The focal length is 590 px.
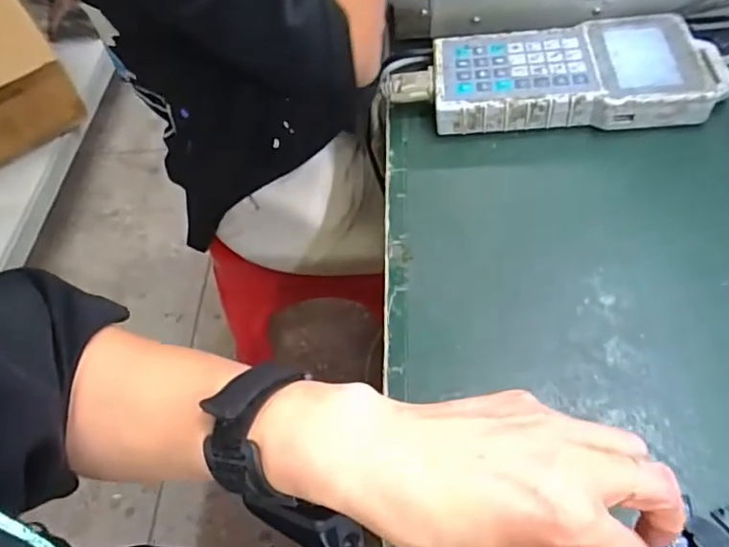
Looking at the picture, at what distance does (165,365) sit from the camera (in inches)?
12.37

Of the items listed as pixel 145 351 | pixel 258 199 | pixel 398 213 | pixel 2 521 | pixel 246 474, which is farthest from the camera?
pixel 258 199

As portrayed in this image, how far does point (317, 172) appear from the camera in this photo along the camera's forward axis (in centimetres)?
62.4

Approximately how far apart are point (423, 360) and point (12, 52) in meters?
1.07

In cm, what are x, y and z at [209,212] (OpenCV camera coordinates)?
(-19.2, -7.6, 73.6)

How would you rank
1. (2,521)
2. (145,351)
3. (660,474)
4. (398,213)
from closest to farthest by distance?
(2,521)
(660,474)
(145,351)
(398,213)

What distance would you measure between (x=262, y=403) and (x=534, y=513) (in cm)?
12.4

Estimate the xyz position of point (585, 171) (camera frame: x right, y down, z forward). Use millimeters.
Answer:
(167, -77, 439)

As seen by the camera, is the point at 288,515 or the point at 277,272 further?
the point at 277,272

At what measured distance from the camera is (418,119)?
1.554 feet

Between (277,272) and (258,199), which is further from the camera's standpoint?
(277,272)

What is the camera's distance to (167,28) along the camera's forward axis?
443 millimetres

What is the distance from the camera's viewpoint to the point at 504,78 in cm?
45.5

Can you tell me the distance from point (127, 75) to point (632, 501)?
1.923 ft

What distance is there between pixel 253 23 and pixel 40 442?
28.2 centimetres

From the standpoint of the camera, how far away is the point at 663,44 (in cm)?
45.6

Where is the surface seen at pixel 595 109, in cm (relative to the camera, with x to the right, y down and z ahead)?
(17.2, -12.2, 43.4)

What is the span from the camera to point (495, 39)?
0.48m

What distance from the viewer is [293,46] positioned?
0.41 meters

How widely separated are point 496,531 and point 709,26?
1.564ft

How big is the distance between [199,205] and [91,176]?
934mm

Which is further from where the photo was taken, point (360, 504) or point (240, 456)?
point (240, 456)

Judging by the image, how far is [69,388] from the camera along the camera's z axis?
300 millimetres
